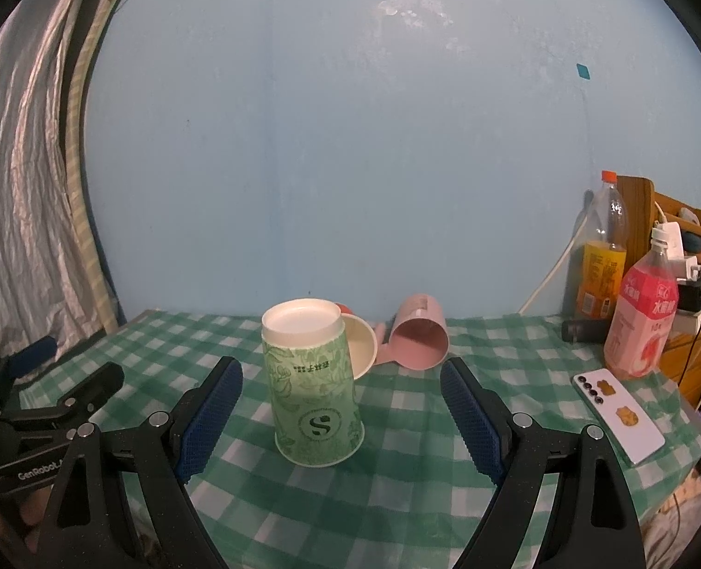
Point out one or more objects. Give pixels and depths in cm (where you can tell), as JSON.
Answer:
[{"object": "orange drink bottle", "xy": [602, 259]}, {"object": "pink plastic mug", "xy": [421, 340], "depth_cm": 38.0}, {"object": "green-and-white checked tablecloth", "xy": [530, 379], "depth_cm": 28.5}, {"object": "white phone", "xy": [618, 419]}, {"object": "green leaf-patterned paper cup", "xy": [313, 384], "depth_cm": 18.6}, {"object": "pink drink bottle", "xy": [643, 319]}]

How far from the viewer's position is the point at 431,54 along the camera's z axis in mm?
323

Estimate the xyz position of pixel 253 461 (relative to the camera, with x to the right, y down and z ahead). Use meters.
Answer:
(-0.087, 0.160, 0.211)

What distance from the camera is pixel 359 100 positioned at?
1.213ft

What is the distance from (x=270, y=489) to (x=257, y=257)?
0.38 metres

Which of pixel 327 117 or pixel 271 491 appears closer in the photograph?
pixel 271 491

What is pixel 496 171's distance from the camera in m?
0.38

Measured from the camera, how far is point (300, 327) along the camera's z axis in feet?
0.61

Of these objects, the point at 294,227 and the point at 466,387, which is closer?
the point at 466,387

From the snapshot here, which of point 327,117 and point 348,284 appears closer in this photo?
point 327,117

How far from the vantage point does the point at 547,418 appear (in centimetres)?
22.0

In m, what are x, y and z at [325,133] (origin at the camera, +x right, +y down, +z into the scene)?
(-0.038, -0.232, 0.395)

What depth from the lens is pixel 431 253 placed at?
1.433 ft

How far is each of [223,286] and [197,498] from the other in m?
0.40

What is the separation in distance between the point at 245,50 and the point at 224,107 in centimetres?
11.9

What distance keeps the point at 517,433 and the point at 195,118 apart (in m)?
0.59

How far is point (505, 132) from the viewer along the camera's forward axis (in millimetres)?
351

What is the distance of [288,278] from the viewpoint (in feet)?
1.58
